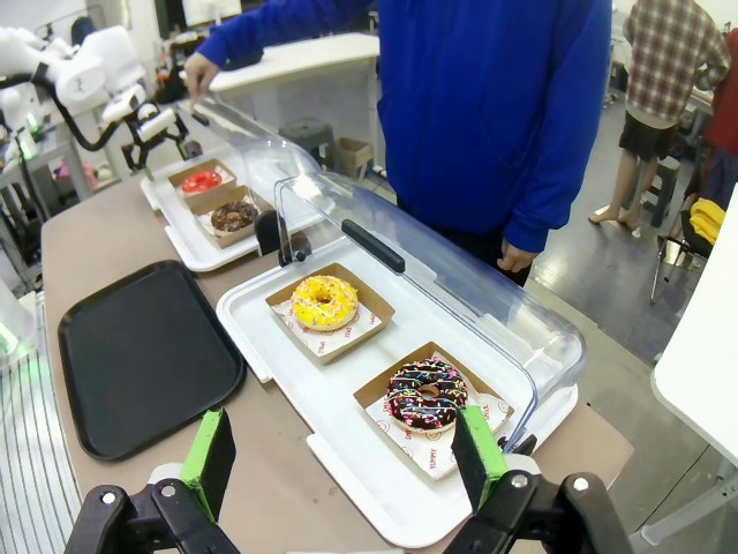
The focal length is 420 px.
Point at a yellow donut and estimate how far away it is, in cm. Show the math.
Location: (324, 300)
Endpoints: (292, 303), (358, 303)
Span in the image = 358 - 292 = 66 px
Real span: about 9.2 cm
Depth = focal length * real span / span in the image = 420 * 9.2 / 66 = 58.5 cm
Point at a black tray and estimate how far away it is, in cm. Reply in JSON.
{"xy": [150, 358], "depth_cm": 55.2}
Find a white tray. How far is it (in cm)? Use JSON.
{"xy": [396, 495], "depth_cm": 41.0}
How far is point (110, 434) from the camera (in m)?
0.456
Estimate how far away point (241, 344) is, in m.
0.543
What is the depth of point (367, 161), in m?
2.612
